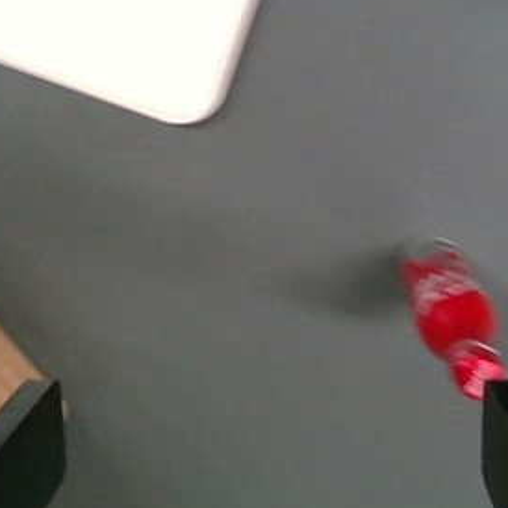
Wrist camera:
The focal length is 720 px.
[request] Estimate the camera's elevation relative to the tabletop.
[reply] 22.1 in.
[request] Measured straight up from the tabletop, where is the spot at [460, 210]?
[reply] 0.0 in.
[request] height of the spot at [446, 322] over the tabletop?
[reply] 5.2 in.
